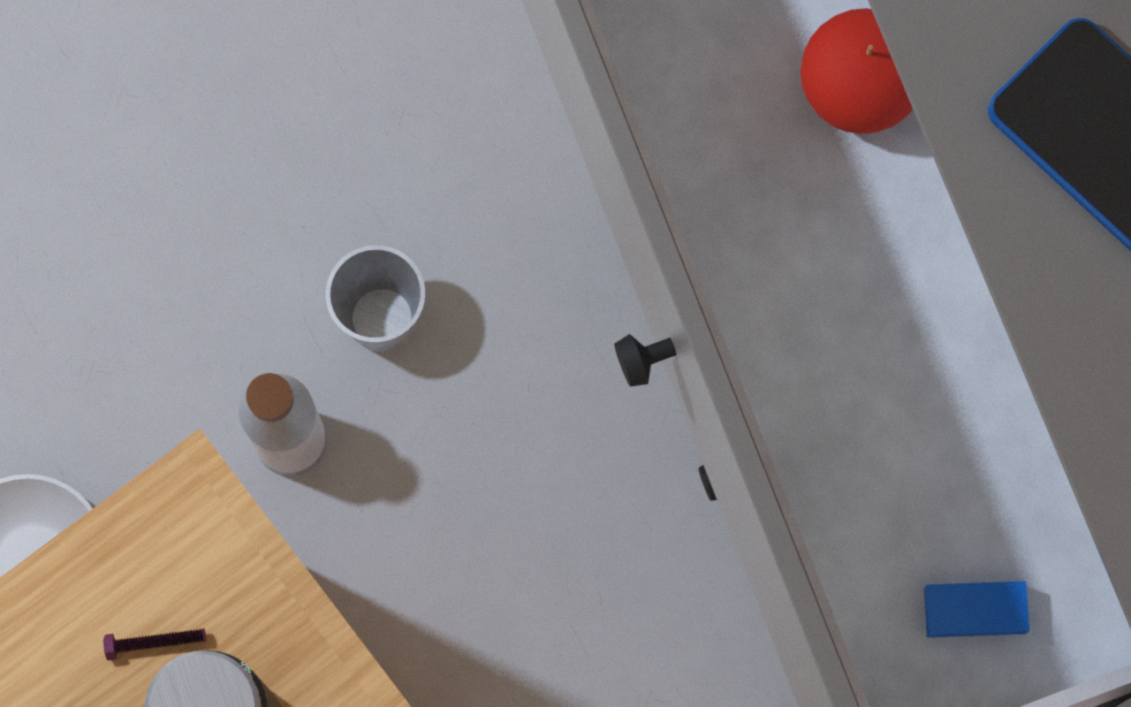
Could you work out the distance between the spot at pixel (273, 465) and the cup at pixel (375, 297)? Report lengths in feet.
That's roughly 0.5ft.

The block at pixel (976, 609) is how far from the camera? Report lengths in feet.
Around 5.2ft.

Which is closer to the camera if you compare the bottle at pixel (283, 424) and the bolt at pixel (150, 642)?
The bolt, it seems.

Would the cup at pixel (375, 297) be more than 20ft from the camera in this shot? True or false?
False.

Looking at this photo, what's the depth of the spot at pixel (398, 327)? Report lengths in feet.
7.0ft.

